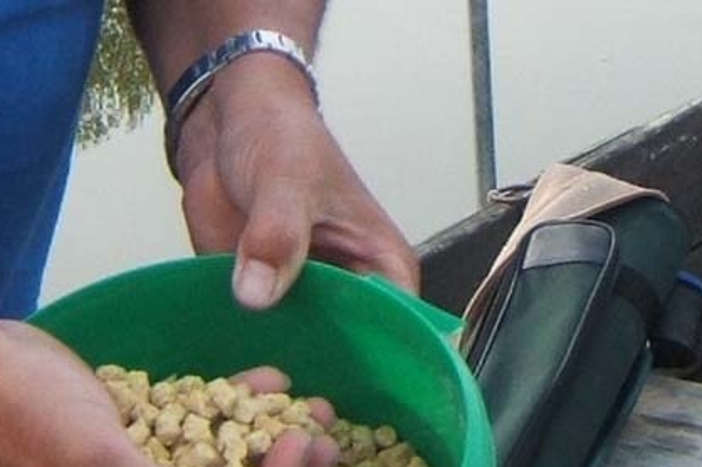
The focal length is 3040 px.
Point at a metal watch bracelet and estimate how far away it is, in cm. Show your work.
Pixel: (214, 66)
Edge pixels: (167, 116), (288, 36)
Apparent size = √((288 - 167)² + (116 - 36)²) = 145 px
Actual size ≈ 6.9 cm
Depth = focal length · actual size / apparent size = 3040 · 6.9 / 145 = 144.7 cm
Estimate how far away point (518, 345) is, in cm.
212.6
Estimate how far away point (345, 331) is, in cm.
137.8
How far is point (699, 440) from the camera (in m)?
2.146
